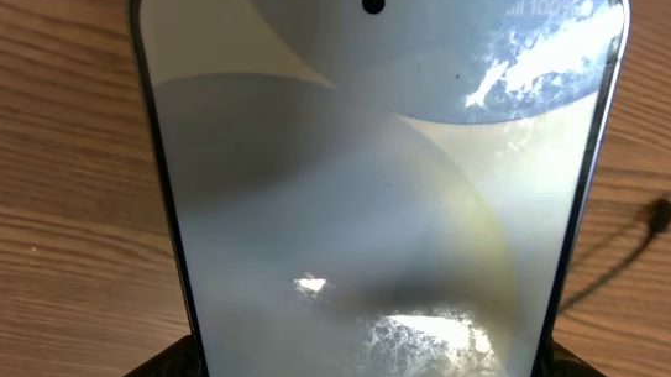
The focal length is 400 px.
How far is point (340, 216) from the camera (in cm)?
6.9
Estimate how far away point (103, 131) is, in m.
0.198
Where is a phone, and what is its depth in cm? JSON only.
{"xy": [377, 122], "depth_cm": 6.2}
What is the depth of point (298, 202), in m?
0.069
